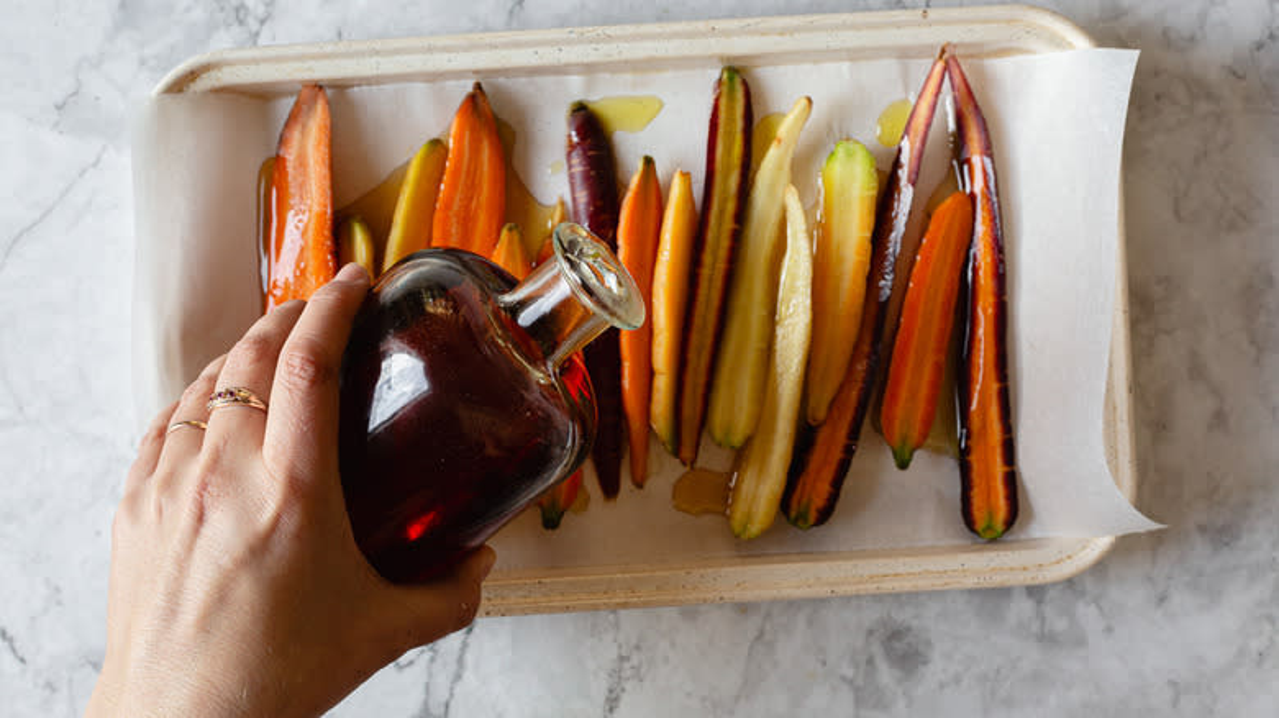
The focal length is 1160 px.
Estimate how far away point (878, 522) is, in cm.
47.4
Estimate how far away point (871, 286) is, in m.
0.472
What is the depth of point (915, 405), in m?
0.465
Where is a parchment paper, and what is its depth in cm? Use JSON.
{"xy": [848, 99], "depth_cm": 48.1}
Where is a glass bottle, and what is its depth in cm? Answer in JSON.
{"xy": [471, 394], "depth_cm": 32.8}
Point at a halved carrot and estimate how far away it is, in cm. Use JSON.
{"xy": [983, 335], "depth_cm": 46.8}
